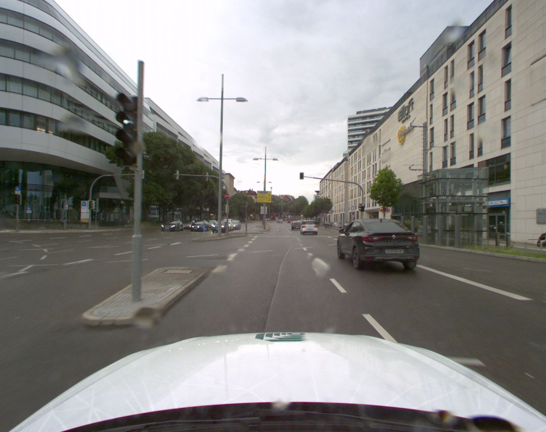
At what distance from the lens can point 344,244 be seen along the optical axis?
11118 mm

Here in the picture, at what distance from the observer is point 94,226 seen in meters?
39.0

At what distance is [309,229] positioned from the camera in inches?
1256

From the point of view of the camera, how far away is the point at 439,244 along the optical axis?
16552mm

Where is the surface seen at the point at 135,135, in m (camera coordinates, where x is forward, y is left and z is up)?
(5.21, 2.35, 1.35)

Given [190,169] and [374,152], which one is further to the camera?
[374,152]

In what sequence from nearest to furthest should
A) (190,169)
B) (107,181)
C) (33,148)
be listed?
1. (33,148)
2. (190,169)
3. (107,181)

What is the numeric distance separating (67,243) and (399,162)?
48.6 meters

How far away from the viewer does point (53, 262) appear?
11810mm

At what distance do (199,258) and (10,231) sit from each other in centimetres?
2458

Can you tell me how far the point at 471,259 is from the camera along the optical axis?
1152 centimetres

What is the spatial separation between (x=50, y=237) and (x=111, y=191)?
113ft

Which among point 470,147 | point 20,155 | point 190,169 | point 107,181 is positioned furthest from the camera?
point 107,181

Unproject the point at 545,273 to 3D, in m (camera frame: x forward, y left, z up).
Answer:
(8.51, -7.72, -1.62)

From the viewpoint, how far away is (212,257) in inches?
505

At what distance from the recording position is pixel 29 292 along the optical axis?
700cm

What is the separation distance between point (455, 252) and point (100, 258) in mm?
15916

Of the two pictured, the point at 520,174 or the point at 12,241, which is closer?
the point at 12,241

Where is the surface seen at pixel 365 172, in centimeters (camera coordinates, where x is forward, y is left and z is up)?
(7453, -2276, 1042)

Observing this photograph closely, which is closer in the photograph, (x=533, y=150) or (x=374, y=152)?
(x=533, y=150)

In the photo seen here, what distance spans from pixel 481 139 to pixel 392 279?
30.5 m

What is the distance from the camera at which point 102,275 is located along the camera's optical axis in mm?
9109

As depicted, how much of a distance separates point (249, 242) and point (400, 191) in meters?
22.6
